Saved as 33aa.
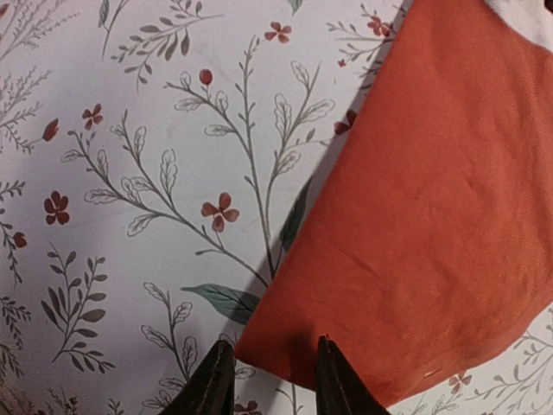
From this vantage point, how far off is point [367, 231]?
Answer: 10.6 cm
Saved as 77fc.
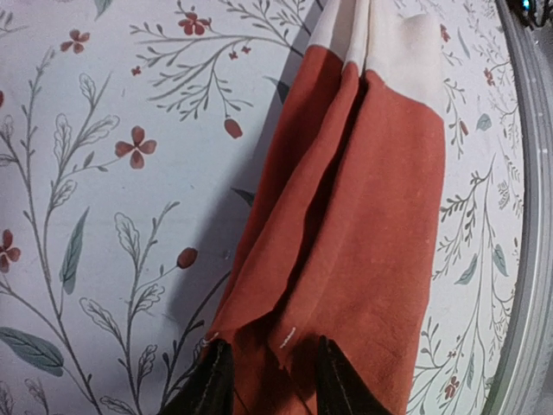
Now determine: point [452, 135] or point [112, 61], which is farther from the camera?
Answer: point [452, 135]
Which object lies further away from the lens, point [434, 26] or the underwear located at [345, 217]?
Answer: point [434, 26]
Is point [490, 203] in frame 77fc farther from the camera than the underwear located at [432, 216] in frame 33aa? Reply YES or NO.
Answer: YES
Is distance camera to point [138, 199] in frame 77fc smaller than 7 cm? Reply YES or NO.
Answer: NO
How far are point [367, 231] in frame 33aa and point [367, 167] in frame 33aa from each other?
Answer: 2.4 cm
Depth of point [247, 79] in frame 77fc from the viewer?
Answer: 11.0 cm
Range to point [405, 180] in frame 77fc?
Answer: 10.7 cm
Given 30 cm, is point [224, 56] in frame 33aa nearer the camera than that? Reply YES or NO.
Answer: YES
